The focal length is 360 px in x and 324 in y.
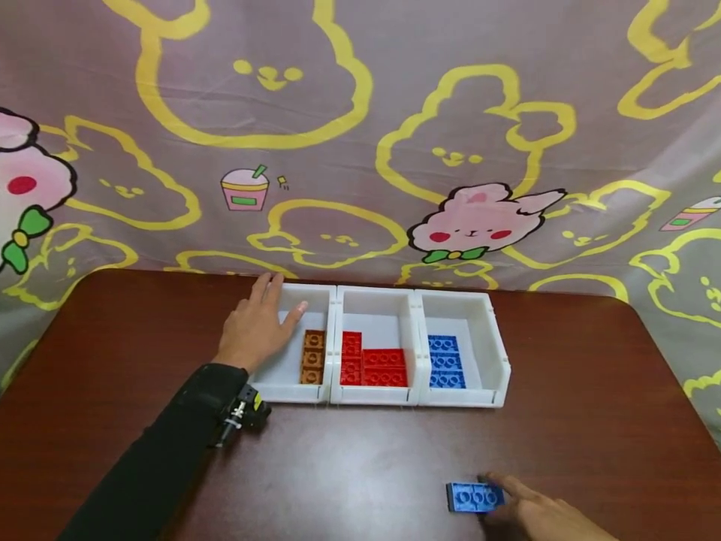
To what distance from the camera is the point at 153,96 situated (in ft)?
1.050

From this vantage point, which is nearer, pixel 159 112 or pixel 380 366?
pixel 159 112

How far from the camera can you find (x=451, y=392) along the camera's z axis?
0.501 m

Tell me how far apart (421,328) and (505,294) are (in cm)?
26.3

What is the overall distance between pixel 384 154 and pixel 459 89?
10.0 cm

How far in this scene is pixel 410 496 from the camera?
0.439 m

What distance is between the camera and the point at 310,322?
0.583 metres

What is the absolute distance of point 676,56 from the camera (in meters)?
0.306

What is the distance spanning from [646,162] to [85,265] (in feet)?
2.686

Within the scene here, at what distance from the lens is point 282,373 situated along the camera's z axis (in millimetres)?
518

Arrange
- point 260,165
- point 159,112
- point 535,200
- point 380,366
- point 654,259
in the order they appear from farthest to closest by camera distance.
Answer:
point 654,259 → point 380,366 → point 535,200 → point 260,165 → point 159,112

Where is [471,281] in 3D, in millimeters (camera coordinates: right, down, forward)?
(204, 24, 659)

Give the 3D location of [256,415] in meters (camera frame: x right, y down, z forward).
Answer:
(-0.123, 0.190, 0.425)

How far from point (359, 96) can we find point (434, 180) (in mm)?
144

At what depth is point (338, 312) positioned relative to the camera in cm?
52.2

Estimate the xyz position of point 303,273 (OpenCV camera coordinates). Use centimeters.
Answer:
(-10.1, 0.6, 63.4)

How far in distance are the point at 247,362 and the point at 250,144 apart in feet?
0.887

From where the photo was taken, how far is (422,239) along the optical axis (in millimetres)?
533

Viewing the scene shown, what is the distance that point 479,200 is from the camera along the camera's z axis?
1.495 feet

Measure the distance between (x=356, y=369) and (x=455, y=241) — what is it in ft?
0.838

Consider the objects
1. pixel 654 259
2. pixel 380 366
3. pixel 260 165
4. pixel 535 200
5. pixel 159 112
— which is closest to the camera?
pixel 159 112

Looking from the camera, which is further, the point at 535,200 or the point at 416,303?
the point at 416,303

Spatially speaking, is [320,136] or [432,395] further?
[432,395]
